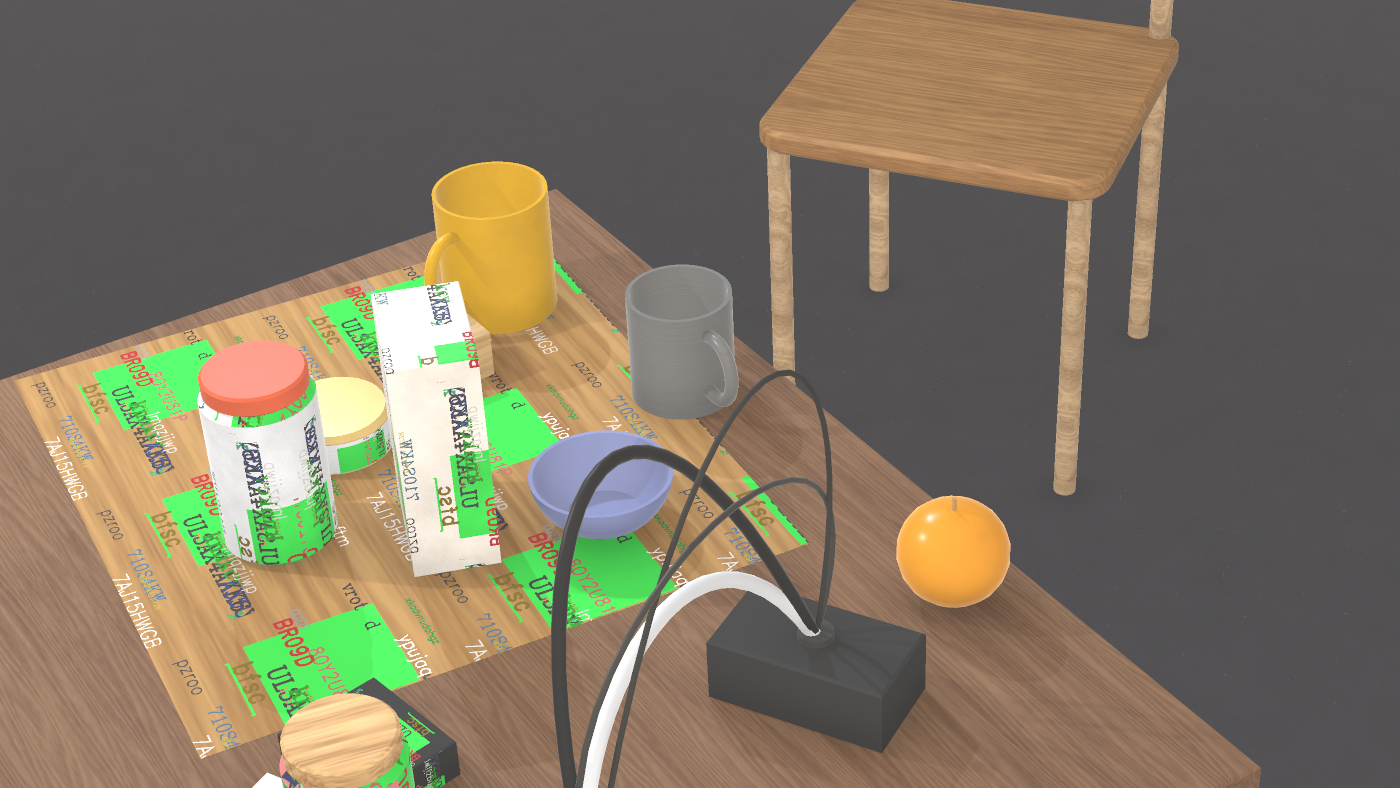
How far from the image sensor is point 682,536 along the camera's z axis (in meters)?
1.700

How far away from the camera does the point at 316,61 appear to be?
4.184m

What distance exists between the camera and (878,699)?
1487 millimetres

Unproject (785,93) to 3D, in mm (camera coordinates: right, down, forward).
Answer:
(107, -375, 3040)

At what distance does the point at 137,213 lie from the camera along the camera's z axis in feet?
12.406

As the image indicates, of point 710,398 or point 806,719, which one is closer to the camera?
point 806,719

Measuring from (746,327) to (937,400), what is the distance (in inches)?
12.62

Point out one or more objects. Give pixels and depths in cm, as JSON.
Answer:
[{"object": "box", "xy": [437, 427], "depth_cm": 161.0}, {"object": "mug", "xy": [495, 248], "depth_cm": 187.7}]

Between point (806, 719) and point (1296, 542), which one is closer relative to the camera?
point (806, 719)

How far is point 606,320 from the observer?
1932 mm

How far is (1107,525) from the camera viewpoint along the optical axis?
304.2 centimetres

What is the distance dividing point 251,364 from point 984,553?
0.507 m

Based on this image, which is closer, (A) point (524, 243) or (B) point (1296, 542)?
(A) point (524, 243)

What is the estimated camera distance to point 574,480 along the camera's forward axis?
1738mm

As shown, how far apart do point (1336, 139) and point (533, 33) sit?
1.373 meters

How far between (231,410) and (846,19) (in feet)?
5.707

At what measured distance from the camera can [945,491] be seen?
122.56 inches

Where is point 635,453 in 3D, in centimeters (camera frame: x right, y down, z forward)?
(-3.6, 3.3, 134.2)
